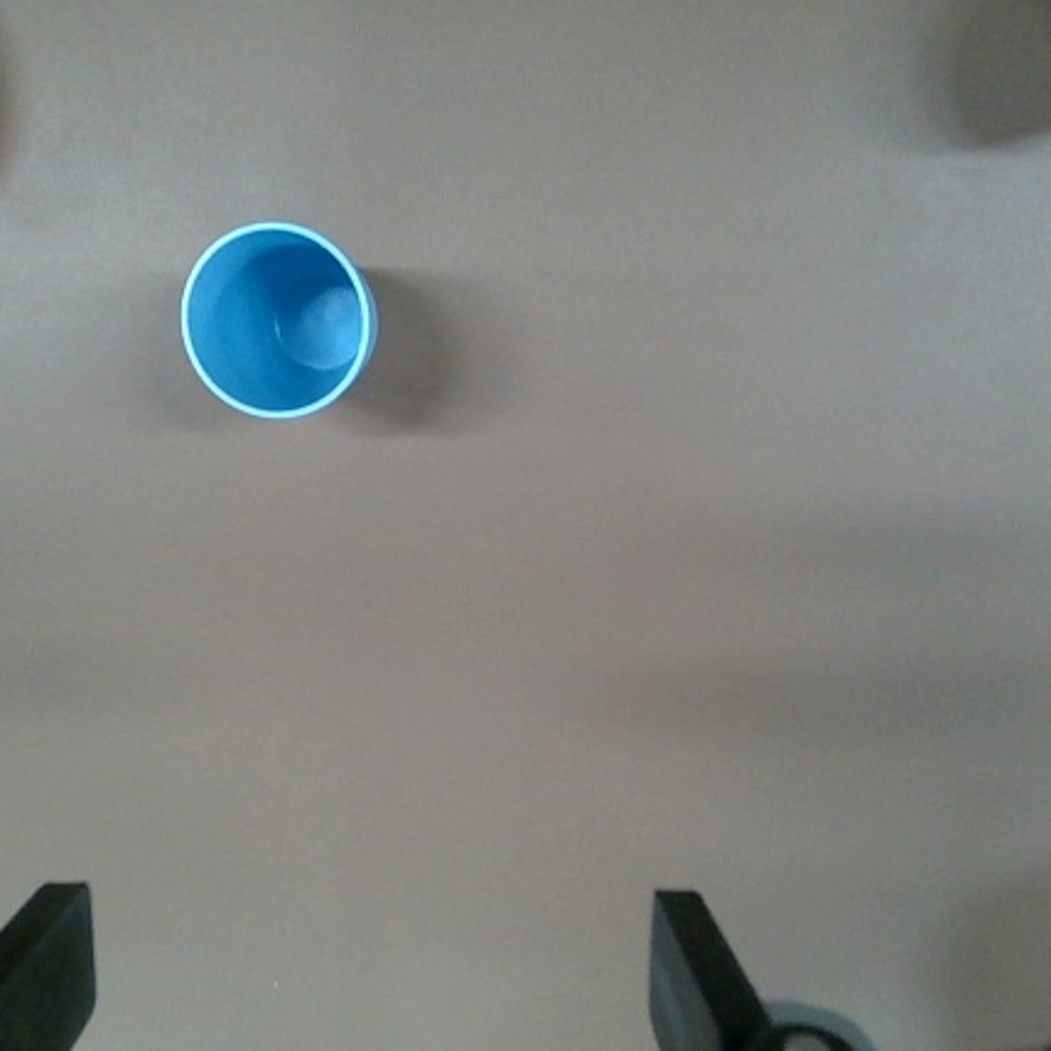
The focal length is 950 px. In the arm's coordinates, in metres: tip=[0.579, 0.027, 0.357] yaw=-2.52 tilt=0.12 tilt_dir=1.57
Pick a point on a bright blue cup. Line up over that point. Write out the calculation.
Bright blue cup: pixel (276, 305)
Spot straight below the gripper: (463, 534)
Error right in the picture ≈ -0.093 m
Error up in the picture ≈ 0.121 m
Picture right, in the arm's axes = (cos(yaw), sin(yaw)) = (cos(-2.52), sin(-2.52)) = (-0.813, -0.582)
Picture up, in the arm's axes = (-sin(yaw), cos(yaw)) = (0.582, -0.813)
Move = error right · picture right + error up · picture up = -0.093 · (-0.813, -0.582) + 0.121 · (0.582, -0.813) = (0.146, -0.044) m
New position = tip + move = (0.579, 0.027) + (0.146, -0.044) = (0.725, -0.017) m
Distance to move = √(0.146² + (-0.044)²) = 0.152 m
Lined up to begin with (within 0.02 m)? 0.152 ≥ 0.02, so no
